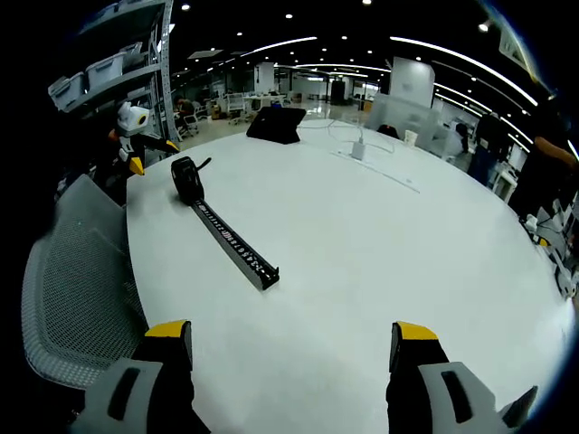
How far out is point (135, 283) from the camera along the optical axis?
0.660 feet

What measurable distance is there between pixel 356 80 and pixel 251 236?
6235 mm

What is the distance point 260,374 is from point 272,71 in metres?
6.576

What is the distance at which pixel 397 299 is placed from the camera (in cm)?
19.3

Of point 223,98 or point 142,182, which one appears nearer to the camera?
point 142,182

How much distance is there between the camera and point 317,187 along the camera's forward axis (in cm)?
36.1

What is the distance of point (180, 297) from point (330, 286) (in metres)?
0.179

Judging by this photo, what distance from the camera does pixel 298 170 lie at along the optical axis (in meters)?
0.411

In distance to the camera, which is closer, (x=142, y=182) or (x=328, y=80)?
(x=142, y=182)

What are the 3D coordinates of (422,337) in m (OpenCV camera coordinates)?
(0.072, 0.059, 0.073)

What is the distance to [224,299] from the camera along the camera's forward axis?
195mm

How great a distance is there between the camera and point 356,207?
1.041ft

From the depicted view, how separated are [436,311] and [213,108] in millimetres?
5459

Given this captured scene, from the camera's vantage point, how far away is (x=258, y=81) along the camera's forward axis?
453.9 centimetres

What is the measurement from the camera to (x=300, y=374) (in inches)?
5.46

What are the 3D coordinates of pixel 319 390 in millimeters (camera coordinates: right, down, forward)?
(26, 147, 126)

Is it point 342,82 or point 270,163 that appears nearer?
point 270,163
